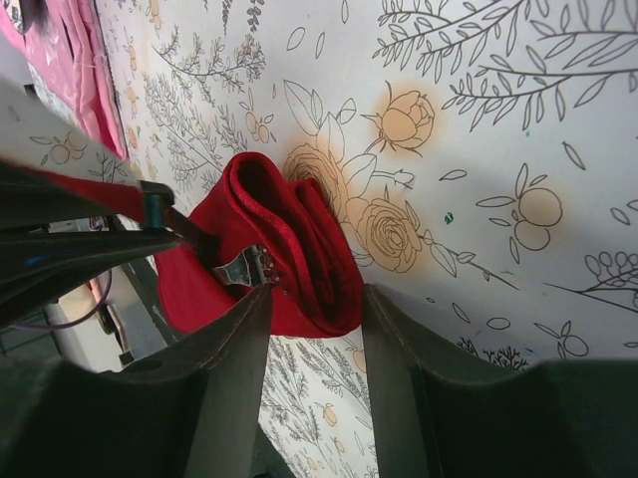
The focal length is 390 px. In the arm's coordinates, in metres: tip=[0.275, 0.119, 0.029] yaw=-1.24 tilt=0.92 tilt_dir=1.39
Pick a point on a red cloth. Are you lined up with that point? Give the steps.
Red cloth: pixel (251, 208)
Where the gripper would land if it went straight down: (323, 289)
Gap right in the picture ≈ -0.026 m
Gap up in the picture ≈ 0.029 m
Picture right, in the arm's axes = (cos(yaw), sin(yaw)) = (cos(-1.24), sin(-1.24)) = (0.325, -0.946)
Picture up, in the arm's axes = (-sin(yaw), cos(yaw)) = (0.946, 0.325)
Move = gap right * picture right + gap up * picture up = -0.026 * (0.325, -0.946) + 0.029 * (0.946, 0.325) = (0.019, 0.034) m
Goal = tip + move = (0.275, 0.119) + (0.019, 0.034) = (0.294, 0.153) m
Length of the move = sqrt(0.019^2 + 0.034^2) = 0.039 m
Lined up (within 0.02 m)? 0.039 >= 0.02, so no
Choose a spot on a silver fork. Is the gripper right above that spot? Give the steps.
Silver fork: pixel (251, 269)
Where the gripper would land if it went straight down: (323, 289)
Gap right in the picture ≈ -0.054 m
Gap up in the picture ≈ -0.015 m (as if seen from straight overhead; perspective puts the point's pixel above the landing spot)
Picture right, in the arm's axes = (cos(yaw), sin(yaw)) = (cos(-1.24), sin(-1.24)) = (0.325, -0.946)
Picture up, in the arm's axes = (-sin(yaw), cos(yaw)) = (0.946, 0.325)
Move = gap right * picture right + gap up * picture up = -0.054 * (0.325, -0.946) + (-0.015) * (0.946, 0.325) = (-0.032, 0.046) m
Goal = tip + move = (0.275, 0.119) + (-0.032, 0.046) = (0.243, 0.165) m
Length of the move = sqrt((-0.032)^2 + 0.046^2) = 0.056 m
Lined up (within 0.02 m)? 0.056 >= 0.02, so no
